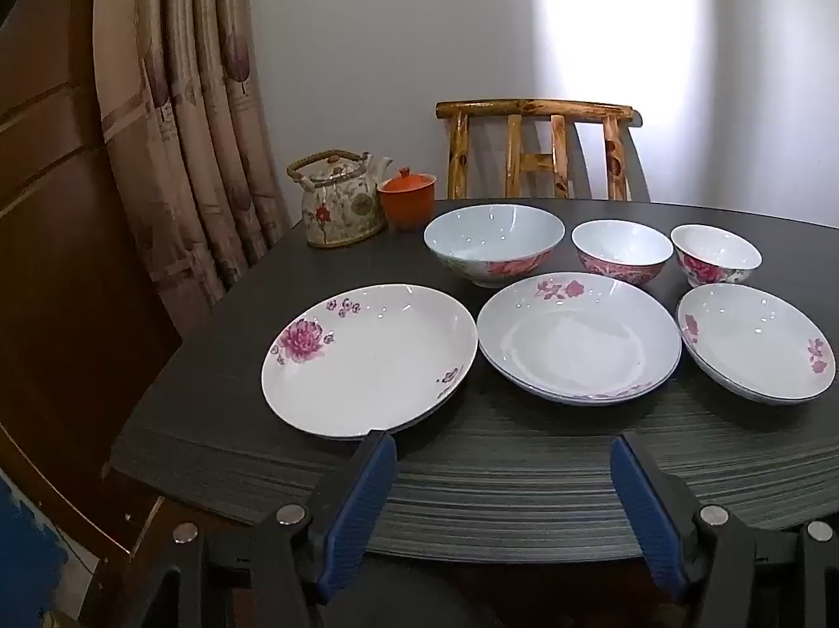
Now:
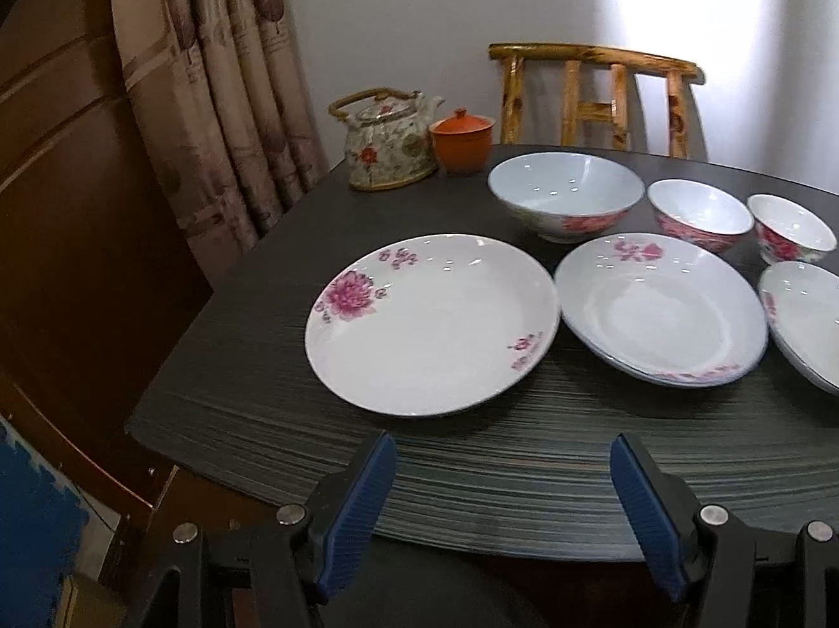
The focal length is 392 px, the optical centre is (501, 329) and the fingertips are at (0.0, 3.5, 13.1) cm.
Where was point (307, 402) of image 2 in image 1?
[264, 433]
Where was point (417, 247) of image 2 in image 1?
[359, 297]
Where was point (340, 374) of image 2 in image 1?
[292, 407]
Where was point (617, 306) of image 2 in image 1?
[538, 339]
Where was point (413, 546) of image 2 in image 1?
[376, 556]
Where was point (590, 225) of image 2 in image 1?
[512, 269]
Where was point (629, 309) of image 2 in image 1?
[549, 341]
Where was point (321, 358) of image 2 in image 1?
[276, 395]
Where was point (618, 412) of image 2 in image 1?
[537, 432]
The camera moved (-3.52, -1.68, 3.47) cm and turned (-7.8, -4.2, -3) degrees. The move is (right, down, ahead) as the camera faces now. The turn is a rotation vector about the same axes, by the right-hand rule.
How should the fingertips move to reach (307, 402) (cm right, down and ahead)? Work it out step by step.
Match in image 1: (264, 433)
Lens distortion: too large to triangulate
Estimated depth: about 26.2 cm
Right of the camera: about -14.4 cm
Down from the camera: about 5.4 cm
From the fingertips = (right, down, depth) - fingertips = (-14.4, 5.4, 26.2) - (0.0, 3.5, 13.1) = (-14.4, 1.9, 13.1) cm
Would the fingertips close on that exact spot? no
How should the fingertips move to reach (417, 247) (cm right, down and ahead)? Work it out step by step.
Match in image 1: (359, 297)
Lens distortion: too large to triangulate
Estimated depth: about 34.6 cm
Right of the camera: about -7.7 cm
Down from the camera: about -7.5 cm
From the fingertips = (right, down, depth) - fingertips = (-7.7, -7.5, 34.6) - (0.0, 3.5, 13.1) = (-7.7, -11.0, 21.5) cm
Would the fingertips close on that exact spot? no
